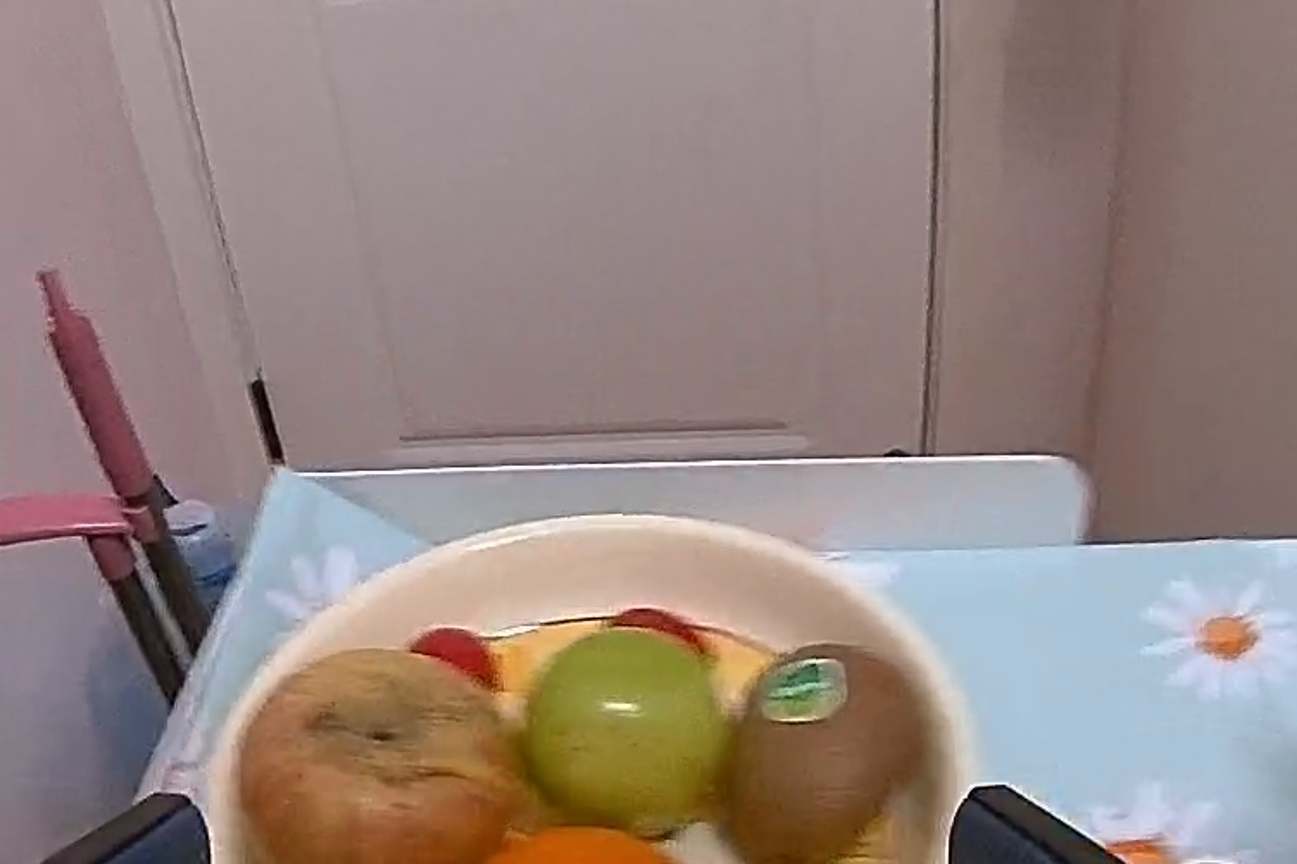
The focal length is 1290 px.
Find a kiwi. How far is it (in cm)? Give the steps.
Position in the image: (830, 756)
Opposite edges: (734, 842), (898, 664)
Size in the image = sqrt((898 - 734)**2 + (842 - 664)**2) = 242 px
Actual size ~ 6.4 cm
Distance from the camera = focal length * actual size / size in the image = 1290 * 6.4 / 242 = 34.1 cm
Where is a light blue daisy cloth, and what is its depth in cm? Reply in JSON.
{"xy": [1253, 704], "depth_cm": 35.7}
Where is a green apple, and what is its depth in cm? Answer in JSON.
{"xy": [623, 747], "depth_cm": 31.1}
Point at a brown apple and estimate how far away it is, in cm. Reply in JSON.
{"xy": [376, 790], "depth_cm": 28.5}
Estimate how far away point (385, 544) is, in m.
0.429
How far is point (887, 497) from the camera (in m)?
0.417
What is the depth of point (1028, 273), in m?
1.296
